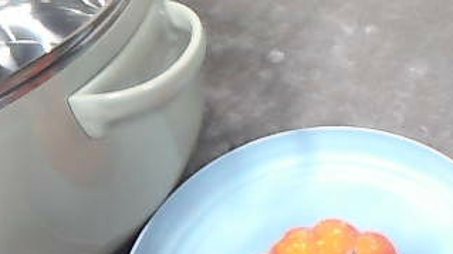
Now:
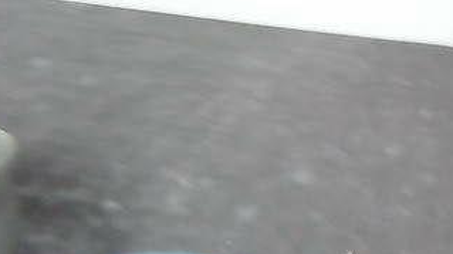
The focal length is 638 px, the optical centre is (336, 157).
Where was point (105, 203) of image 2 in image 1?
[272, 53]
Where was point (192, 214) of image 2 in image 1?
[359, 69]
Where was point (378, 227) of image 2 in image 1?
out of view
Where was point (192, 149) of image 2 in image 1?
out of view
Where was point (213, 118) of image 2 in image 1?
out of view
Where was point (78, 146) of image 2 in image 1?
out of view
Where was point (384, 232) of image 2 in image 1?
out of view
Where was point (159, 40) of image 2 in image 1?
out of view
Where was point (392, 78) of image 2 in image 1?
out of view
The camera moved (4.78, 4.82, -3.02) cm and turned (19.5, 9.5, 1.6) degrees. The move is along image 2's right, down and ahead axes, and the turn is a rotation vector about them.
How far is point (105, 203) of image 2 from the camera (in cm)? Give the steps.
Same point in image 1: (272, 53)
Lens distortion: small
Without the rotation = (272, 53) rotated by (-19.5, -9.5, -1.6) degrees = (161, 276)
Disparity in y = 276 - 203 = 73 px
Pixels from centre = 276 - 157 = 119 px
Depth = (focal length · move down - pixels from centre · move ahead) / disparity = (638 · 4.82 - 119 · (-3.02)) / 73 = (3075.16 - (-359.38)) / 73 = 3434.54 / 73 = 47.0 cm
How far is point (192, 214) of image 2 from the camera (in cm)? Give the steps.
Same point in image 1: (359, 69)
Lens distortion: small
Without the rotation = (359, 69) rotated by (-19.5, -9.5, -1.6) degrees = (252, 290)
Disparity in y = 290 - 214 = 76 px
Pixels from centre = 290 - 157 = 133 px
Depth = (focal length · move down - pixels from centre · move ahead) / disparity = (638 · 4.82 - 133 · (-3.02)) / 76 = (3075.16 - (-401.66)) / 76 = 3476.82 / 76 = 45.7 cm
